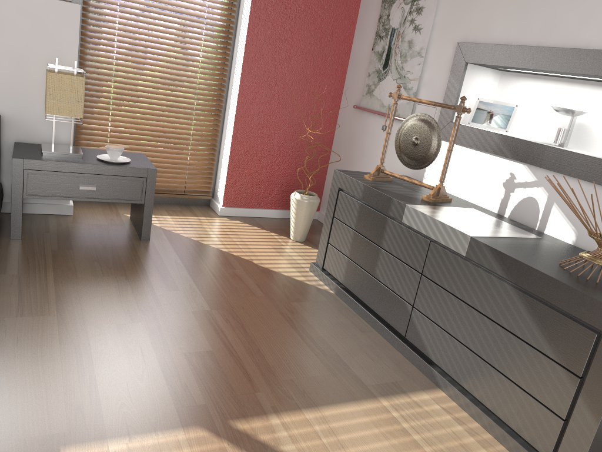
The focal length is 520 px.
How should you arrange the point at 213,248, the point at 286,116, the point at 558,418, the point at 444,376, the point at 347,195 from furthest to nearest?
the point at 286,116
the point at 213,248
the point at 347,195
the point at 444,376
the point at 558,418

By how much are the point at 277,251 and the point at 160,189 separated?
3.43ft

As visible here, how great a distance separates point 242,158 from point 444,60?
1.49m

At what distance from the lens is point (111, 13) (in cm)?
318

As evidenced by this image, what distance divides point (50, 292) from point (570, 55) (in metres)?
2.42

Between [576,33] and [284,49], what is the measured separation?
1.88 meters

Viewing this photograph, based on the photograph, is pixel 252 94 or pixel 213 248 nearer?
pixel 213 248

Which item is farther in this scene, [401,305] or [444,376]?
[401,305]

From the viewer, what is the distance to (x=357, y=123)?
3644 millimetres

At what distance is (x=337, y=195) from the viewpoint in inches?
110

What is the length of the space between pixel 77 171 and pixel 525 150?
7.25ft

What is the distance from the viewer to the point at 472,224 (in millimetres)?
2141

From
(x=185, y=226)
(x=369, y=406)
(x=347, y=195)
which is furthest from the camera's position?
(x=185, y=226)

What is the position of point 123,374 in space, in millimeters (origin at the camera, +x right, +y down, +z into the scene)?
(-603, 503, 1767)

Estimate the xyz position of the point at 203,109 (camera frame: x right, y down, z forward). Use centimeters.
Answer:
(-67, -81, 361)

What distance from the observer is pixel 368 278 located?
2522 mm

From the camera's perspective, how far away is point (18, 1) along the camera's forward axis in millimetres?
2715

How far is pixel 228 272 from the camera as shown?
109 inches

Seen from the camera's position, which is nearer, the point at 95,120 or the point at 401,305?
the point at 401,305

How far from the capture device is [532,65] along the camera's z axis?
2365mm

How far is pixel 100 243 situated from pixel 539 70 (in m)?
2.35

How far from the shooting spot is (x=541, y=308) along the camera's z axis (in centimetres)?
167

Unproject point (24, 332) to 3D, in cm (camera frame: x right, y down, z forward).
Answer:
(-101, 39, 190)
